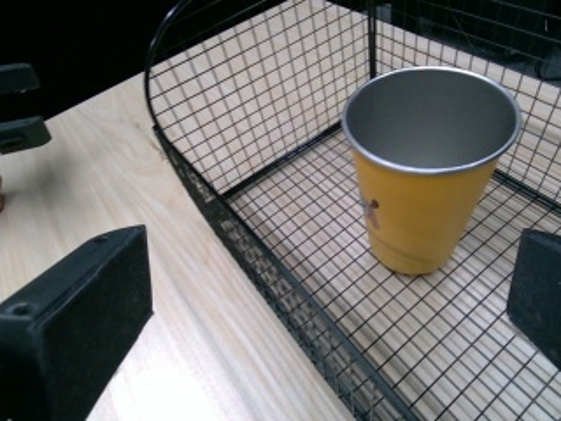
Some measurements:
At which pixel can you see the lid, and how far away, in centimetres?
The camera can't see the lid from here.
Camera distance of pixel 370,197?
The camera is 20.9 centimeters from pixel 370,197.
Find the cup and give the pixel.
423,176
